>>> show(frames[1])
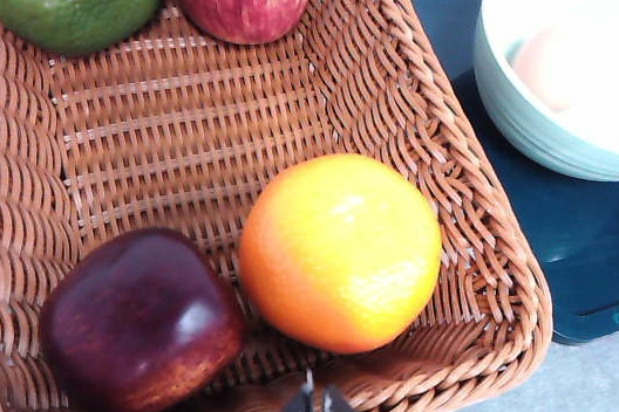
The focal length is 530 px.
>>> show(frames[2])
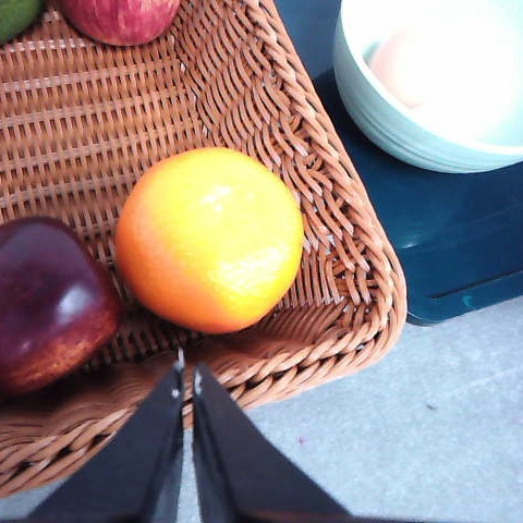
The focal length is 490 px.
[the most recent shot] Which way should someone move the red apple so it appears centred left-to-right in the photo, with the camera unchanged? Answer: Right
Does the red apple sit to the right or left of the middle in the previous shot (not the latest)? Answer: Left
